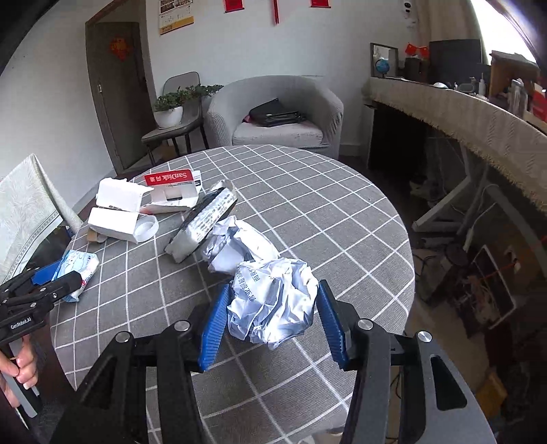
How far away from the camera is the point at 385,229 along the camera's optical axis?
0.201 metres

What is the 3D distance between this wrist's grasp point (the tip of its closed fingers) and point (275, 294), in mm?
25

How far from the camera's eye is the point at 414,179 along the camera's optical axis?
1.306m

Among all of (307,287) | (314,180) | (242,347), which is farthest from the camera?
(314,180)

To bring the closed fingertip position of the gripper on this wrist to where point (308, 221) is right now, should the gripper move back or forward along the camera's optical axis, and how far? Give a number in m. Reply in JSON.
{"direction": "forward", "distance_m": 0.092}

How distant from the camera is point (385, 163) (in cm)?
135.2

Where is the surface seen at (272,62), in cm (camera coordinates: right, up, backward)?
(-0.2, 123.9, -118.4)

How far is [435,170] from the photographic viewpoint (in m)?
1.111

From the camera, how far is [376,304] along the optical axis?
0.139 metres

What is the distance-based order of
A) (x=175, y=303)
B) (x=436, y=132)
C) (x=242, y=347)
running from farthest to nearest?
1. (x=436, y=132)
2. (x=175, y=303)
3. (x=242, y=347)

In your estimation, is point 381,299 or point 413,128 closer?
point 381,299

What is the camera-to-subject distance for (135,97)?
1849mm

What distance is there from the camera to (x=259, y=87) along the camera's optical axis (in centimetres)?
123.1

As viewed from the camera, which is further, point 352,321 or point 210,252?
point 210,252

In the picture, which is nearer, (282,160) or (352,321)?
(352,321)

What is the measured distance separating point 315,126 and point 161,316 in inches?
46.07

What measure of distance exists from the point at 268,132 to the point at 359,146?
2.919 feet

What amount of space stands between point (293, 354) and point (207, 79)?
70.82 inches

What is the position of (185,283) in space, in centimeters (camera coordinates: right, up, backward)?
(-7.7, -4.8, -17.1)

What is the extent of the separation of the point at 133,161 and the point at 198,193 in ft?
8.494

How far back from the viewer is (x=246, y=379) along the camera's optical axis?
0.357 ft

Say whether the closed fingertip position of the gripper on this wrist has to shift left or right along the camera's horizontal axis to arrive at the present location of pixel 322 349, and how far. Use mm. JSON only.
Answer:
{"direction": "right", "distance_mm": 32}

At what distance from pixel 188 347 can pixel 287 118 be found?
1.266 m

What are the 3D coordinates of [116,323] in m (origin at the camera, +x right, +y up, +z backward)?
(-0.141, -0.084, -0.137)

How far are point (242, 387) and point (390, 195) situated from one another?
1.344 meters

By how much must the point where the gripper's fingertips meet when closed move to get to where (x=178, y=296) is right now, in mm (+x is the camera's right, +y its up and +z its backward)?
(-82, -20, -31)

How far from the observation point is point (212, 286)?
16.8cm
